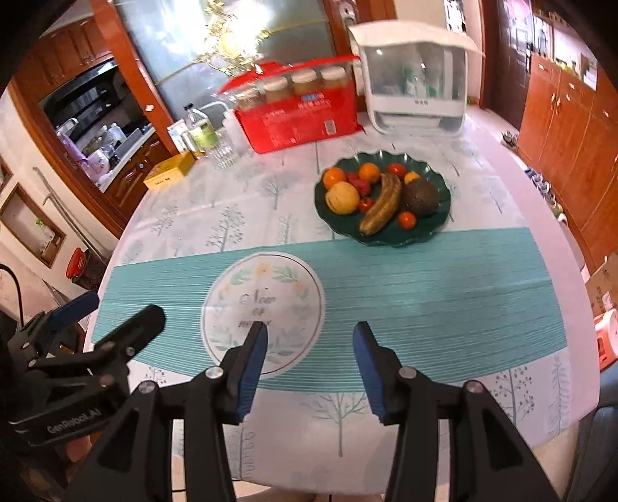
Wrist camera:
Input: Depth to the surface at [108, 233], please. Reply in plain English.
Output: 1.107 m or so.
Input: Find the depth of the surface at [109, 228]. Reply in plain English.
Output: Roughly 1.069 m from the viewpoint.
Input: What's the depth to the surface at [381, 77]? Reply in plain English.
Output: The depth is 0.386 m.
